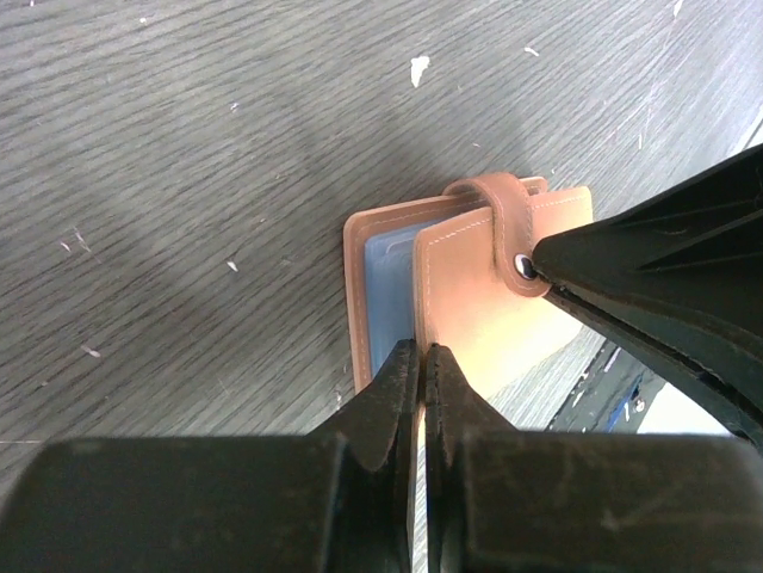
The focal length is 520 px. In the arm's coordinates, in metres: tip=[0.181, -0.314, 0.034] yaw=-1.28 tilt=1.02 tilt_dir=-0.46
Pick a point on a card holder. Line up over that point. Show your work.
Card holder: at (436, 285)
Going straight down, the gripper lands at: (419, 351)
Gap right in the image ~ -0.002 m
Gap up in the image ~ 0.020 m
Image right, in the arm's axes = (cos(yaw), sin(yaw)) = (cos(-1.28), sin(-1.28)) = (0.287, -0.958)
Image up, in the arm's axes = (-sin(yaw), cos(yaw)) = (0.958, 0.287)
Move = gap right * image right + gap up * image up = -0.002 * (0.287, -0.958) + 0.020 * (0.958, 0.287) = (0.019, 0.008) m
Target = tip + move = (0.181, -0.314) + (0.019, 0.008) = (0.200, -0.306) m
Distance to move = sqrt(0.019**2 + 0.008**2) = 0.021 m
Lined up to begin with (within 0.02 m)? 0.021 >= 0.02, so no
